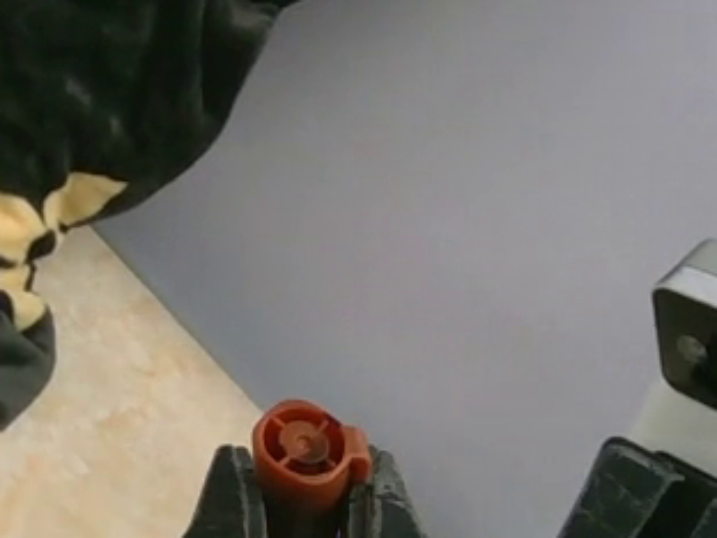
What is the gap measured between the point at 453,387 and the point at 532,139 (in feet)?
0.69

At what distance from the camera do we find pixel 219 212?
83.1cm

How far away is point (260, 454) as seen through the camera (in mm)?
118

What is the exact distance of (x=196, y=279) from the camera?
82.8 cm

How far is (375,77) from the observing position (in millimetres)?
774

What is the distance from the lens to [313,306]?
831 millimetres

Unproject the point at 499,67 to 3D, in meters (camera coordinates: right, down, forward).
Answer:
(0.102, -0.146, 0.748)

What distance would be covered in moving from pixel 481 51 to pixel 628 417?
0.996 ft

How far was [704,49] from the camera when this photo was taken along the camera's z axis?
0.71m

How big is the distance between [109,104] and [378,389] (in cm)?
34.5

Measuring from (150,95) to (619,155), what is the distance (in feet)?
1.12

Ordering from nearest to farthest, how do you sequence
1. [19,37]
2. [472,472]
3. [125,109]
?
[19,37], [125,109], [472,472]

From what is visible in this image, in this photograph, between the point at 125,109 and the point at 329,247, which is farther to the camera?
the point at 329,247

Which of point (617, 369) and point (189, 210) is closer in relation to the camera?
point (617, 369)

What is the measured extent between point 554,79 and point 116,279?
0.36 meters

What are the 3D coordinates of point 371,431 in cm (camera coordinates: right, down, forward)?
(1.0, 13.9, 84.4)

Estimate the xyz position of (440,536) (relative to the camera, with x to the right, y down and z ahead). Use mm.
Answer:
(70, 233, 852)

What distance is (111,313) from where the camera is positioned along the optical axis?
0.74m

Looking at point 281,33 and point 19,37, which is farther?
point 281,33

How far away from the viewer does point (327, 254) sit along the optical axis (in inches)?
32.17

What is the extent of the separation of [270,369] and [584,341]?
0.841ft

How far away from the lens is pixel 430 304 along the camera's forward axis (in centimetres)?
80.5

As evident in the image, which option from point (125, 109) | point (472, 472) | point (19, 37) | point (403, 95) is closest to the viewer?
point (19, 37)
